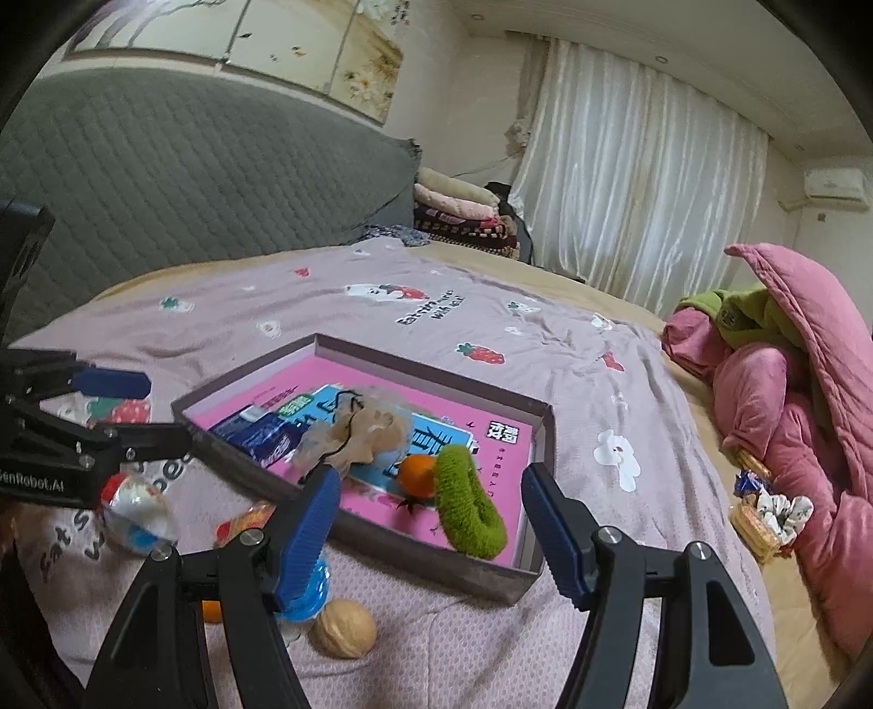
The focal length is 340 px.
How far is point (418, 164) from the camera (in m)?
1.717
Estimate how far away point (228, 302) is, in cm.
48.9
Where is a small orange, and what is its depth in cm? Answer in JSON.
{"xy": [418, 475], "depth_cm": 22.7}
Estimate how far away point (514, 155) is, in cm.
226.7
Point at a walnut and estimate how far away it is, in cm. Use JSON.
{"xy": [344, 628], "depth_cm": 12.9}
